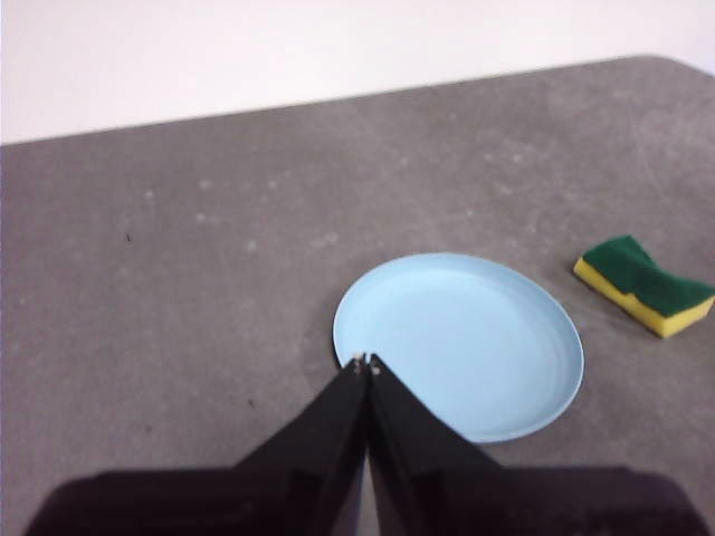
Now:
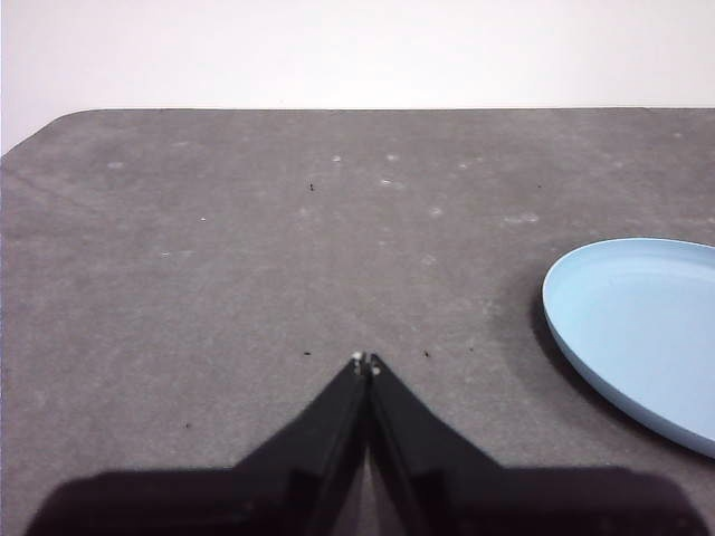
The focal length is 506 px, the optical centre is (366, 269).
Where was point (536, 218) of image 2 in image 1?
[336, 237]
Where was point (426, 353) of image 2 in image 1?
[250, 402]
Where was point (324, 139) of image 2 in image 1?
[133, 169]
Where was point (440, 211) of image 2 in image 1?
[254, 245]
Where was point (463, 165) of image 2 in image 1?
[272, 184]
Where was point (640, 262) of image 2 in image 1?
[410, 275]
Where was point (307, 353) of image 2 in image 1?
[149, 429]
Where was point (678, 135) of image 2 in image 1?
[453, 117]
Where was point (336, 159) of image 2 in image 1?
[149, 195]
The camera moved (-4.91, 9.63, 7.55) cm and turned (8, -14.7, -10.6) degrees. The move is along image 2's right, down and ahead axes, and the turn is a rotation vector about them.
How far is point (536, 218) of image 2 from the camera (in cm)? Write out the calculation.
Same point in image 1: (336, 237)
Lens distortion: small
Without the rotation = (336, 237) rotated by (-8, 14.7, 10.6) degrees = (467, 315)
Parallax in y = 315 - 218 = 97 px
Pixels from centre = 315 - 269 = 46 px
Depth = (focal length * move down - pixels from centre * move ahead) / parallax = (506 * 9.63 - 46 * 7.55) / 97 = (4872.78 - 347.3) / 97 = 4525.48 / 97 = 46.7 cm
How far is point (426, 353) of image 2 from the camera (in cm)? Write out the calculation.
Same point in image 1: (250, 402)
Lens distortion: small
Without the rotation = (250, 402) rotated by (-8, 14.7, 10.6) degrees = (350, 463)
Parallax in y = 463 - 353 = 110 px
Pixels from centre = 463 - 269 = 194 px
Depth = (focal length * move down - pixels from centre * move ahead) / parallax = (506 * 9.63 - 194 * 7.55) / 110 = (4872.78 - 1464.7) / 110 = 3408.08 / 110 = 31.0 cm
